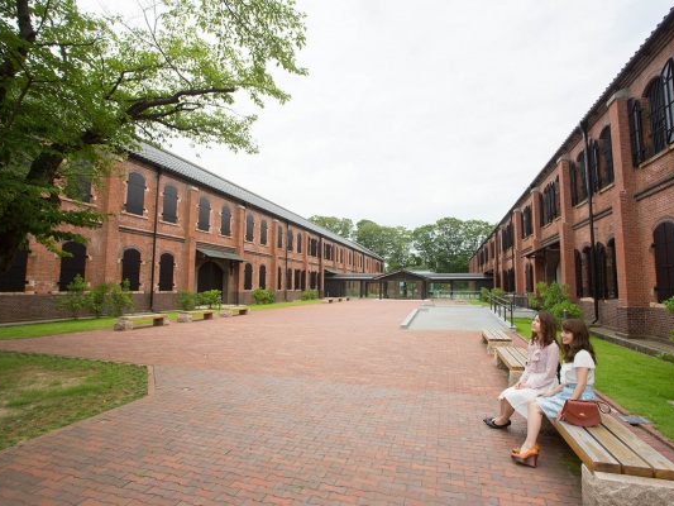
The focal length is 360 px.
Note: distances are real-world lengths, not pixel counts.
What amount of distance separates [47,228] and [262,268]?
78.7 ft

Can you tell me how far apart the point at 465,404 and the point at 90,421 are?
15.6 feet

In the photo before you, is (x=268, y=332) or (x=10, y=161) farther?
(x=268, y=332)

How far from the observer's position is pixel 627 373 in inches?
259

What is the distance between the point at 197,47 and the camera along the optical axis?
28.8 ft

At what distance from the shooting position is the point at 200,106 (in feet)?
31.2

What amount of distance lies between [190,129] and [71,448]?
354 inches

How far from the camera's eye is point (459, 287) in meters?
55.3

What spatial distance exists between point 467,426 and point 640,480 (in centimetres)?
195

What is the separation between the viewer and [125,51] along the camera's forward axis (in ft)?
28.3

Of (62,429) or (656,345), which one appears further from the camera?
(656,345)

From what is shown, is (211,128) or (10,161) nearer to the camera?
(10,161)

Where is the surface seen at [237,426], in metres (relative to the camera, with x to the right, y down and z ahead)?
(-1.15, 2.00, 4.19)

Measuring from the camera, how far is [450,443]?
378 cm

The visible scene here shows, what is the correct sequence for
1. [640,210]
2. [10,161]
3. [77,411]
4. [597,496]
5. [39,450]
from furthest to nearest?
1. [640,210]
2. [10,161]
3. [77,411]
4. [39,450]
5. [597,496]

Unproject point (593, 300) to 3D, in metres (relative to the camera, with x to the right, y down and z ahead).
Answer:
(9.13, 1.69, 12.89)

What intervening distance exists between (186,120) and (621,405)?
11.4 m

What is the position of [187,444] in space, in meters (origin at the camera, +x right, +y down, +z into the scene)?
(-1.52, 1.95, 3.73)

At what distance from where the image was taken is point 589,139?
12931 millimetres

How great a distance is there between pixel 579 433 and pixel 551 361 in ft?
2.76

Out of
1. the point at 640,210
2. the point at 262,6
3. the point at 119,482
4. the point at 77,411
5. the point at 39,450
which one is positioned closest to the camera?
the point at 119,482

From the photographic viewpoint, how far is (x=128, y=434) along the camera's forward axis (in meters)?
3.99

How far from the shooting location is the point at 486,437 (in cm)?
396
